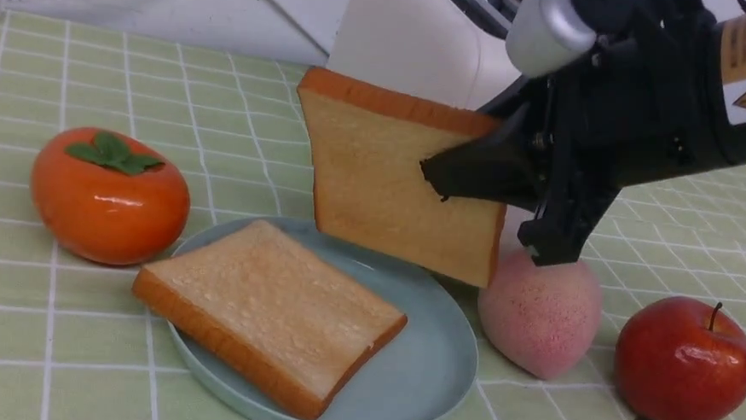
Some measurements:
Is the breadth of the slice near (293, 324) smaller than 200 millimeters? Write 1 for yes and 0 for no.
1
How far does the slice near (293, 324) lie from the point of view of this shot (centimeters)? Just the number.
40.1
